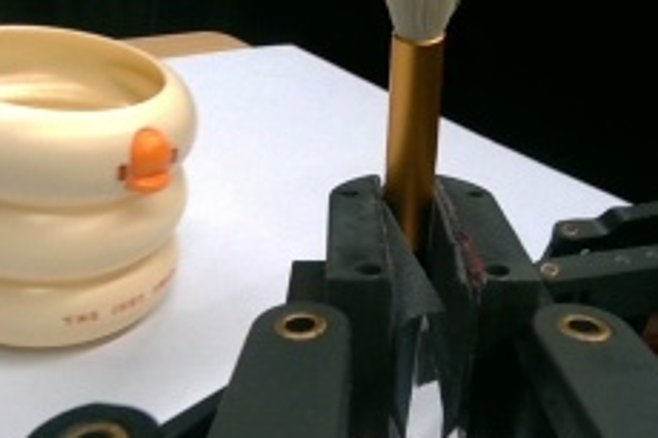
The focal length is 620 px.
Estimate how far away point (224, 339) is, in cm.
26.9
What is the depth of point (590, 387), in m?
0.061
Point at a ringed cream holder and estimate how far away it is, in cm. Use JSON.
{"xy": [41, 118], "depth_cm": 19.3}
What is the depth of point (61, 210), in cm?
20.7
